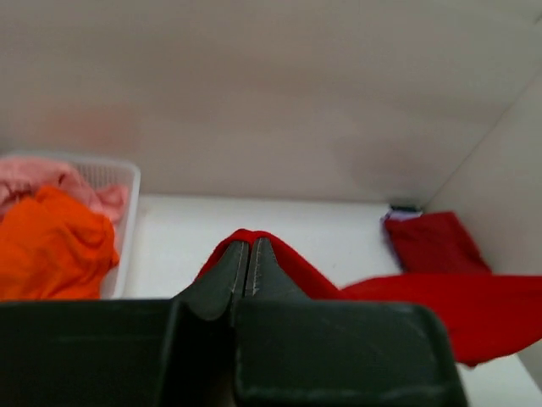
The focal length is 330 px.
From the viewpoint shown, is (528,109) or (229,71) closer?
(229,71)

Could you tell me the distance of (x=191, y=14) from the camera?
0.549 m

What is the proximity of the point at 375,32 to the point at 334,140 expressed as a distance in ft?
0.821

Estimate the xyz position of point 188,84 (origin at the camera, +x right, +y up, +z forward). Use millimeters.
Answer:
(-146, 235, 636)

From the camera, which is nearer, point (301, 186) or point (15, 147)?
point (15, 147)

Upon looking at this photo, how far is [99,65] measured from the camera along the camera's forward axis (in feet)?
1.910

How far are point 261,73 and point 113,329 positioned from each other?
26.44 inches

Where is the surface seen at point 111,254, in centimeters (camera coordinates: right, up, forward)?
(-27.1, -8.5, 58.6)

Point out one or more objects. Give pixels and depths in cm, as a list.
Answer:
- pink garment [35,177]: 63.0 cm
- orange garment [51,245]: 56.1 cm

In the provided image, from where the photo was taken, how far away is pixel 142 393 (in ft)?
0.101

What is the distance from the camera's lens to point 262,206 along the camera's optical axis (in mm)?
888

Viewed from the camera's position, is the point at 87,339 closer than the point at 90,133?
Yes

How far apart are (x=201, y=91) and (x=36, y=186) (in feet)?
1.203

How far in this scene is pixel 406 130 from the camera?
32.55 inches

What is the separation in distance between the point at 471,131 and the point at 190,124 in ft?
2.377

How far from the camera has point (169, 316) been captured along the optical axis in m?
0.038

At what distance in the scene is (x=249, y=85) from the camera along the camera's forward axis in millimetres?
660

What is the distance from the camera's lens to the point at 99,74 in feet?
1.946
